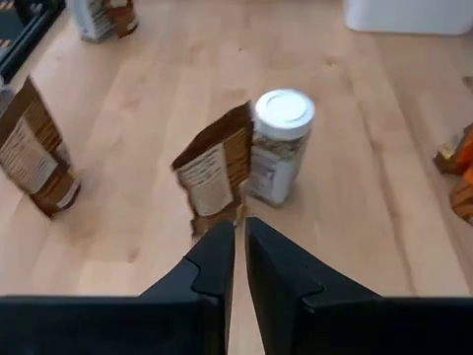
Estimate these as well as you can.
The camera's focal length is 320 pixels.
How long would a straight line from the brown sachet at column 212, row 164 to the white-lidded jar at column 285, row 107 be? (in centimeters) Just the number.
7.1

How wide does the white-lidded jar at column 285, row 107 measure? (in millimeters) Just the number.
43

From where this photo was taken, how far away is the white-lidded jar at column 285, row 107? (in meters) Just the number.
0.243

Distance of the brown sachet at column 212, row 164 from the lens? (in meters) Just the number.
0.233

